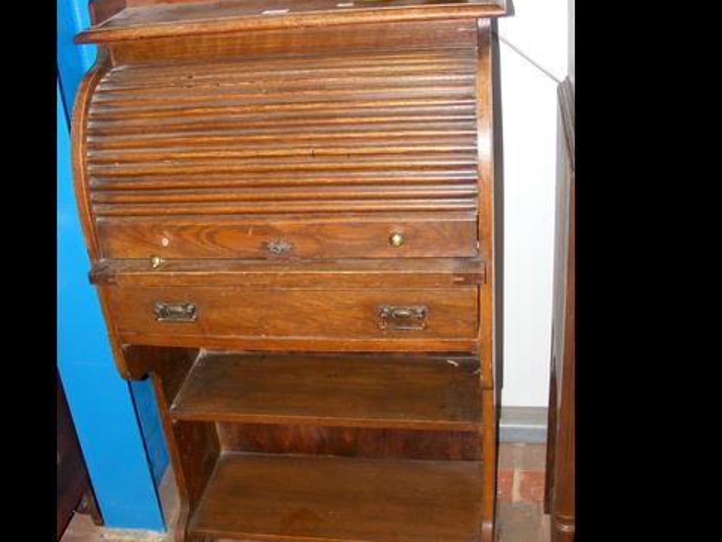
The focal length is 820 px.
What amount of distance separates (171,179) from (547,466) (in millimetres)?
1528

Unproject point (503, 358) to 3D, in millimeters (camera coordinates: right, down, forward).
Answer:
(493, 302, 2856)

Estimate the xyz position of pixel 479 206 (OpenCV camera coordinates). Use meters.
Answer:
(0.26, -0.14, 1.80)

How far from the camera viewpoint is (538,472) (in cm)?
285

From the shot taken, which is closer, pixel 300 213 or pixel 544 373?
pixel 300 213

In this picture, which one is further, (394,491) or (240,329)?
(394,491)

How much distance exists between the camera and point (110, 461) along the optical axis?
2.59 meters

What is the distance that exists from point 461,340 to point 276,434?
39.7 inches

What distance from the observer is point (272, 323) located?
6.59 feet

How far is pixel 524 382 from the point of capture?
2.89m

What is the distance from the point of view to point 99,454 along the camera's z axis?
258 centimetres

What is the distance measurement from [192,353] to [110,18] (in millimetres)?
1033

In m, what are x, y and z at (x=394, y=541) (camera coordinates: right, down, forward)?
(0.10, 0.79, 2.38)

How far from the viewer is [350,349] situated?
6.61ft

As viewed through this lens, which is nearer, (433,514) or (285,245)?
(285,245)

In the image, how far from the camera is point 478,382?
2.38 metres

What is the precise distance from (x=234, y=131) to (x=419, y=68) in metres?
0.45

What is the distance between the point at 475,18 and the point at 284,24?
17.1 inches

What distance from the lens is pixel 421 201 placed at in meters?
1.85

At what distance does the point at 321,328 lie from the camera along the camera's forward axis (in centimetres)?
199

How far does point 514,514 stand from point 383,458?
46cm
